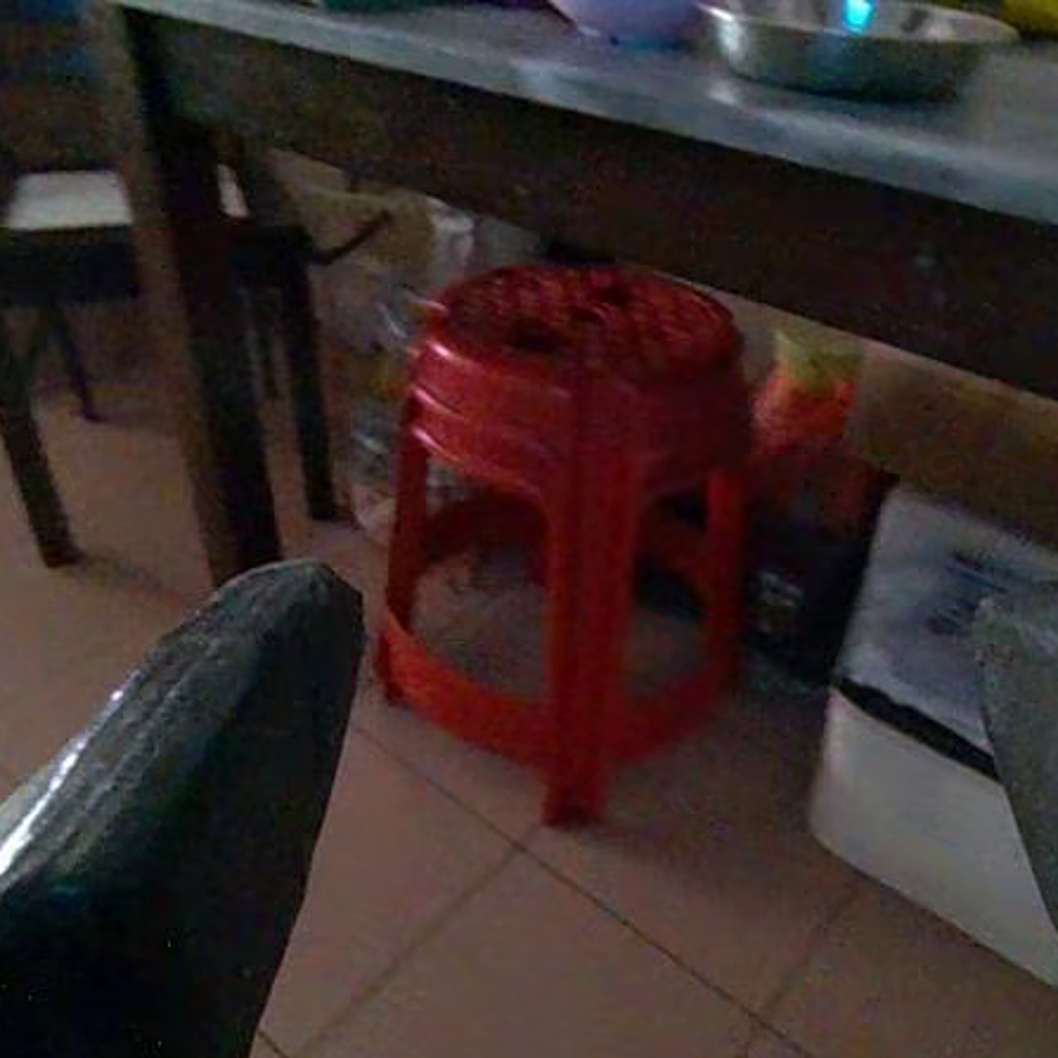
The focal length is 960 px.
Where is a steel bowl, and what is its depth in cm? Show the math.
Pixel: (869, 48)
Endpoints: (718, 49), (992, 49)
Size in pixels = 992 - 718 = 274 px
Physical size: about 12.8 cm
Depth = focal length * physical size / size in pixels = 960 * 12.8 / 274 = 44.8 cm
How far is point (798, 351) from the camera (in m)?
1.04
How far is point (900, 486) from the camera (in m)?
0.98
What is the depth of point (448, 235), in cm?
123.9
